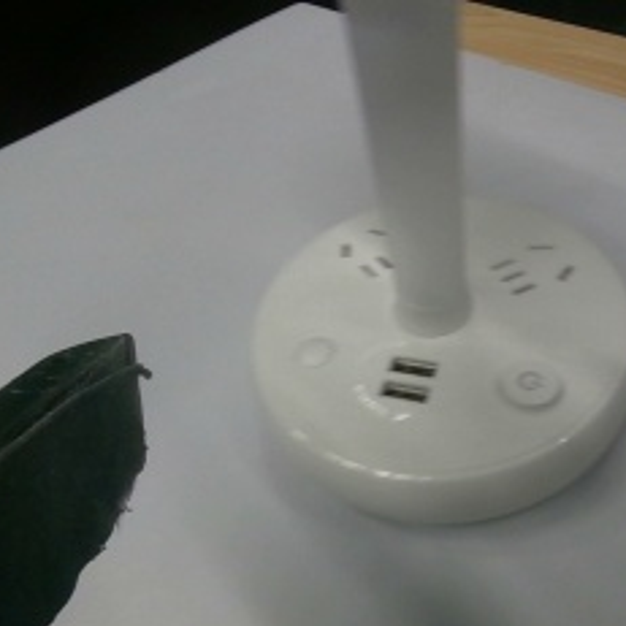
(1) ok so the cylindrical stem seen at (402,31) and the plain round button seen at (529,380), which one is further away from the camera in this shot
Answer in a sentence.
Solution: Comparing the plain round button seen at (529,380) and the cylindrical stem seen at (402,31), the more distant object is the plain round button.
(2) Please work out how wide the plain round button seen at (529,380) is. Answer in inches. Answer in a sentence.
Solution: The true width of the plain round button seen at (529,380) is 0.6 in.
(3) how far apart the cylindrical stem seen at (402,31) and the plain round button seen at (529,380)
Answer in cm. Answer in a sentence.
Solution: Taking depth into account, the cylindrical stem seen at (402,31) and the plain round button seen at (529,380) are 9.1 cm apart.
